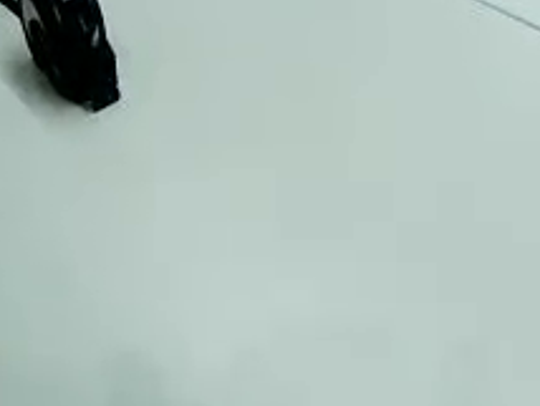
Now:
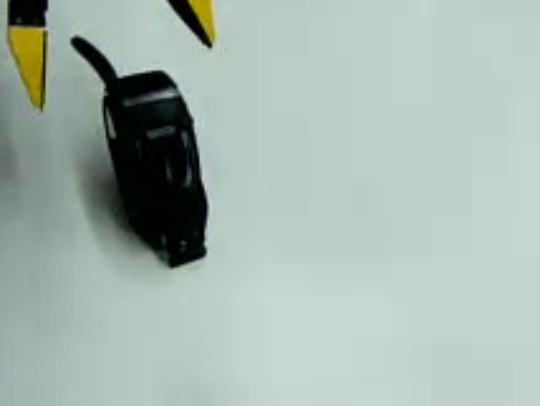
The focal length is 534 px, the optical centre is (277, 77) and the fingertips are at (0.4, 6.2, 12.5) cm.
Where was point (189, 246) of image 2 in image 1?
[106, 91]
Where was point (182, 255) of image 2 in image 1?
[102, 100]
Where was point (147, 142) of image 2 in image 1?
[62, 5]
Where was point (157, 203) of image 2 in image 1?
[73, 58]
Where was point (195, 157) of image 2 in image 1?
[100, 18]
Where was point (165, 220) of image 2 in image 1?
[81, 73]
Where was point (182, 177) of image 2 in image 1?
[92, 33]
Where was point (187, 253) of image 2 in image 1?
[106, 97]
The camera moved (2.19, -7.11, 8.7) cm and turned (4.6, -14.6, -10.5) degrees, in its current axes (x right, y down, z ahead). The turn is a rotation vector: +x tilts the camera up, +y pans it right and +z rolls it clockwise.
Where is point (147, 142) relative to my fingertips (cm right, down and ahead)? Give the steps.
Match in image 1: (62, 5)
Lens distortion: too large to triangulate
Depth: about 28.3 cm
Right of the camera: about -7.1 cm
Down from the camera: about 3.5 cm
Offset = (right, down, depth) - fingertips = (-7.1, 3.5, 28.3) - (0.4, 6.2, 12.5) = (-7.5, -2.7, 15.8) cm
Between the fingers? no
